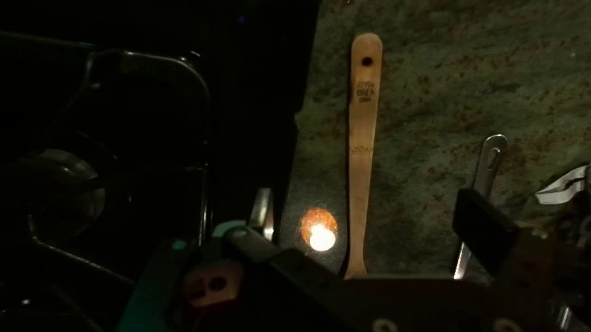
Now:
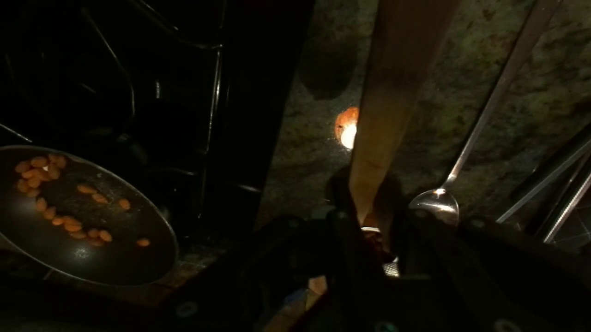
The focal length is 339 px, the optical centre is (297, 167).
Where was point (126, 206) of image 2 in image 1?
out of view
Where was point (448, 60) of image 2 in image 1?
[410, 236]
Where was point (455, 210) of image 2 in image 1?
out of view
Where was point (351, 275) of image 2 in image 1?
on the gripper
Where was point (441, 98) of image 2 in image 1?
[411, 266]
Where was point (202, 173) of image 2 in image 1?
out of view
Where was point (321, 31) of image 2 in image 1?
[290, 233]
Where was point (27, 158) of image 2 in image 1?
out of view
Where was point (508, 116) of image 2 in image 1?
[473, 269]
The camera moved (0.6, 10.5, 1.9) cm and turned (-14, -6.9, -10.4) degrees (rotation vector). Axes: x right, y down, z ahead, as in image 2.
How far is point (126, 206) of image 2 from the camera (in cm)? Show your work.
Same point in image 1: out of view, so can't triangulate
Depth: about 38.6 cm
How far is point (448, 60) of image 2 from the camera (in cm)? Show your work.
Same point in image 1: (410, 236)
Lens distortion: small
With the camera's turn undone = (410, 236) rotated by (14, 6.9, 10.4) degrees = (446, 177)
Disparity in y = 177 - 60 = 117 px
Pixels from centre = 177 - 167 = 10 px
Depth = (focal length * move down - pixels from centre * move ahead) / disparity = (339 * 10.5 - 10 * 1.9) / 117 = (3559.5 - 19) / 117 = 3540.5 / 117 = 30.3 cm
